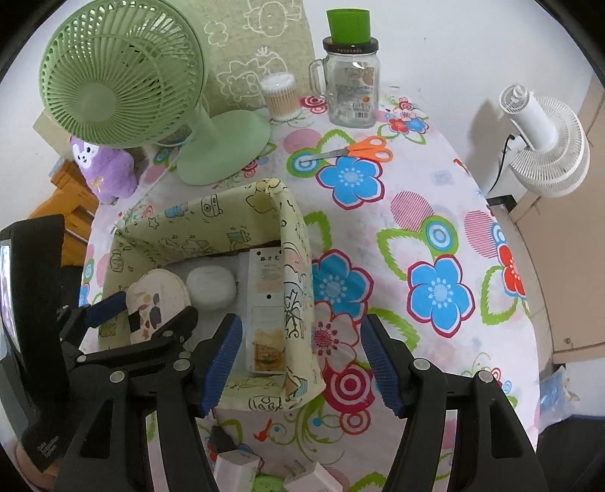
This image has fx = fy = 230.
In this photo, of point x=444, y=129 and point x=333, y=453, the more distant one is point x=444, y=129.
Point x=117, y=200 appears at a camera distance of 38 centimeters.
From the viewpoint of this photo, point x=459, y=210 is 24 centimeters away.
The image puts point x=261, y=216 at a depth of 20 centimeters.
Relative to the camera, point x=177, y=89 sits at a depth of 15 centimeters.
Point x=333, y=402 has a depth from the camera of 19 centimeters.
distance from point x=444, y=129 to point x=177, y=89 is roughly 64 centimeters
